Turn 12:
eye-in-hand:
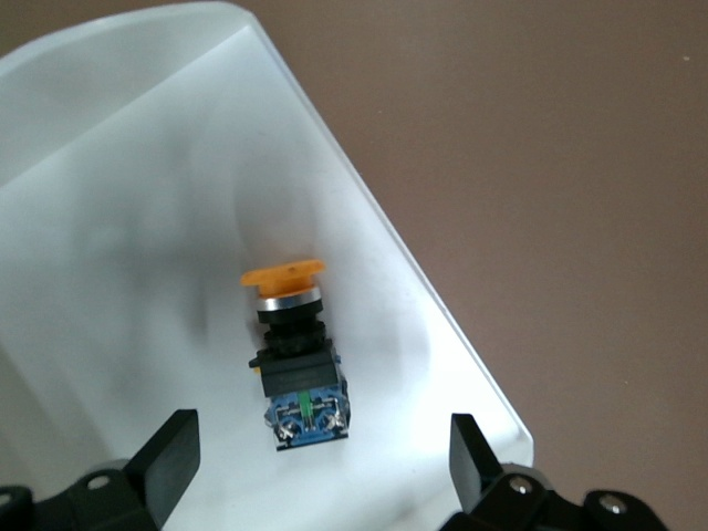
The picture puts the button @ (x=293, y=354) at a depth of 188 mm.
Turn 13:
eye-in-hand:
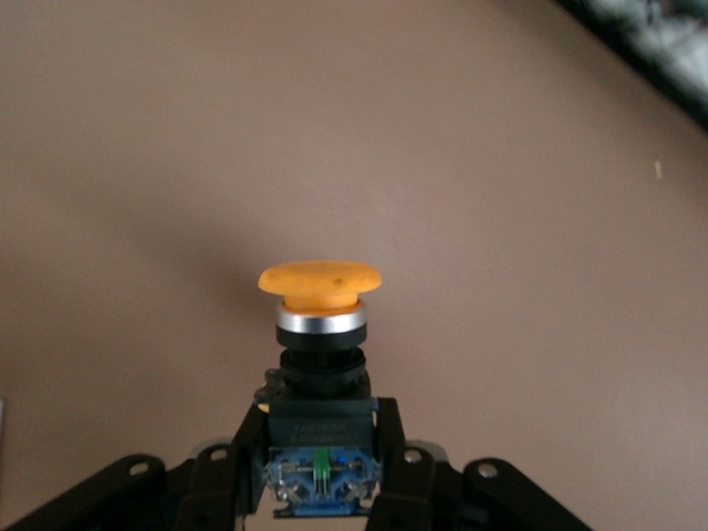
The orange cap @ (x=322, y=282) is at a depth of 132 mm.
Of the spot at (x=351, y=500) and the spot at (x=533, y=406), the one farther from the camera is the spot at (x=533, y=406).
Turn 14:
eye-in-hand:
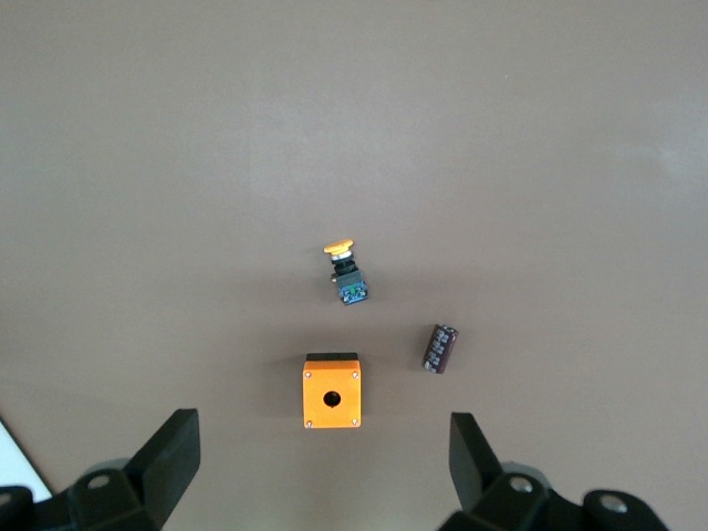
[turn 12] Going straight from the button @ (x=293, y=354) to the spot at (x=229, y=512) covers 97 mm.
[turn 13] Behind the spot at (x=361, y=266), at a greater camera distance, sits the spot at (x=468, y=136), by 258 mm.
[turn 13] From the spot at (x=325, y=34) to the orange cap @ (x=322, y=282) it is 331 mm.
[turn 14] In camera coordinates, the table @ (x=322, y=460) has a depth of 618 mm.
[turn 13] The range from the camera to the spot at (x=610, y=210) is 420 mm.
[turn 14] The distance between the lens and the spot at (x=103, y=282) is 564 mm.
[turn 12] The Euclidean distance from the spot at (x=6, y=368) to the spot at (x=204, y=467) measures 109 mm.
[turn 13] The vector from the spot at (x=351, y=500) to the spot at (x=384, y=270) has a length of 283 mm.
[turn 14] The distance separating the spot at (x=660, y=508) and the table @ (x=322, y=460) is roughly 528 mm.
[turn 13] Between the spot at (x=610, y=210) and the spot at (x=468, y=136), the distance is 161 mm.
